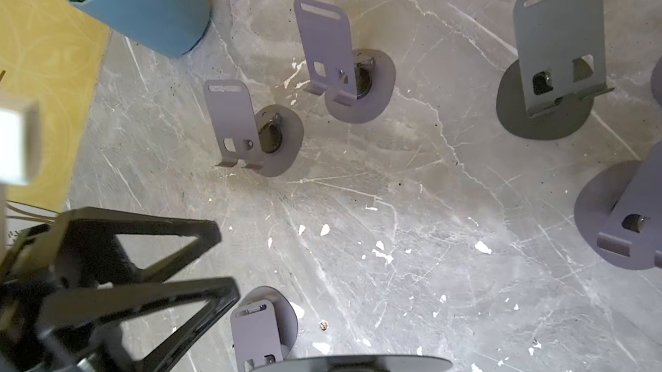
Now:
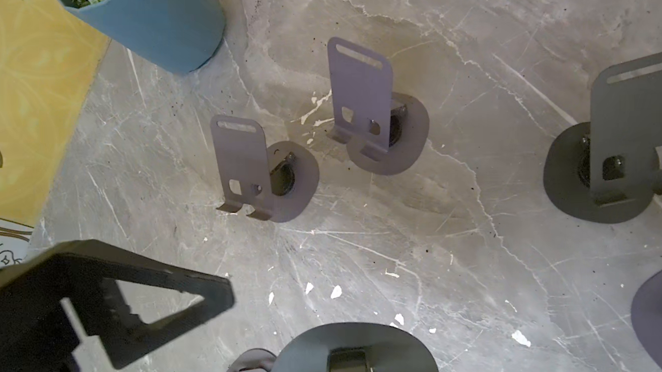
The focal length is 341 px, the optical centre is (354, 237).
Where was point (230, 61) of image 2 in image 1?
[218, 40]
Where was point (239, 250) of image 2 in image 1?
[239, 205]
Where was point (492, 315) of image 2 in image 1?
[458, 231]
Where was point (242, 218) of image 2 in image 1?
[240, 177]
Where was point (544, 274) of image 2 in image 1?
[500, 190]
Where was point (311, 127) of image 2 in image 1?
[293, 89]
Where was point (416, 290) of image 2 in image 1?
[393, 219]
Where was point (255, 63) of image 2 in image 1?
[240, 39]
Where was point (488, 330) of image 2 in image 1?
[455, 245]
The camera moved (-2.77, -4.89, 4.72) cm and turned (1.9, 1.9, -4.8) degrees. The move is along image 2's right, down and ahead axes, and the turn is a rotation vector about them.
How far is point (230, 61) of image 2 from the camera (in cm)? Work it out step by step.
In image 1: (218, 40)
Lens distortion: small, but non-square pixels can throw off triangulation
Depth by eye ~ 42.6 cm
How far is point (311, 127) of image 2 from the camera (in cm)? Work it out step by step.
In image 1: (293, 89)
Lens distortion: small, but non-square pixels can throw off triangulation
Depth by eye ~ 37.5 cm
